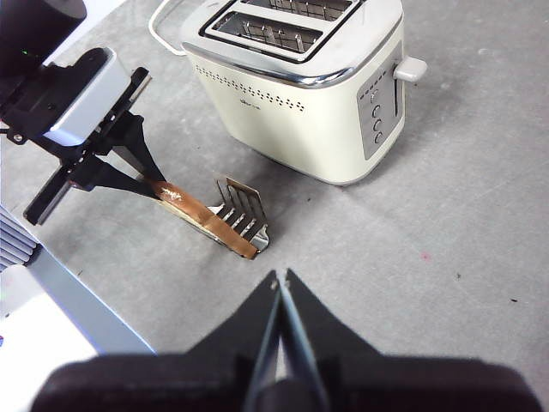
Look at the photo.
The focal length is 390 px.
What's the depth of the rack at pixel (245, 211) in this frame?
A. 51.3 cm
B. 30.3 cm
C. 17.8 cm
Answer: A. 51.3 cm
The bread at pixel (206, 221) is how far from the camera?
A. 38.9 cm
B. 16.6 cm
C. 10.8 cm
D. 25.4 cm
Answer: A. 38.9 cm
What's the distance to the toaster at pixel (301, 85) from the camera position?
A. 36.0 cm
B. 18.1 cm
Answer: A. 36.0 cm
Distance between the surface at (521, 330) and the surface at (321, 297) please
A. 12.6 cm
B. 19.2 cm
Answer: B. 19.2 cm
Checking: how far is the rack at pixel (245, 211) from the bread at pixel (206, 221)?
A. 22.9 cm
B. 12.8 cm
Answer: B. 12.8 cm
